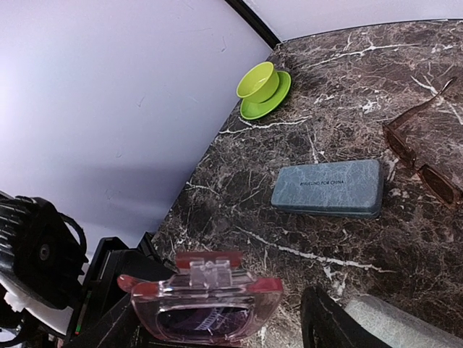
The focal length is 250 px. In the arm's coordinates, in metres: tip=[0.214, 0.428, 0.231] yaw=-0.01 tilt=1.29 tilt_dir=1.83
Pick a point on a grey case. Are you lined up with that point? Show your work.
Grey case: pixel (340, 188)
Where the gripper would land if it went straight down: (225, 300)
Gap right in the image ≈ 0.023 m
Gap up in the image ≈ 0.155 m
Image right, in the arm's axes = (cos(yaw), sin(yaw)) = (cos(-0.01), sin(-0.01)) = (1.000, -0.010)
Image up, in the arm's axes = (-sin(yaw), cos(yaw)) = (0.010, 1.000)
Move = gap right × image right + gap up × image up = 0.023 × (1.000, -0.010) + 0.155 × (0.010, 1.000) = (0.025, 0.155) m
New position = tip + move = (0.214, 0.428) + (0.025, 0.155) = (0.239, 0.583) m
Distance to move = √(0.025² + 0.155²) = 0.157 m
Lined up (within 0.02 m)? 0.157 ≥ 0.02, so no
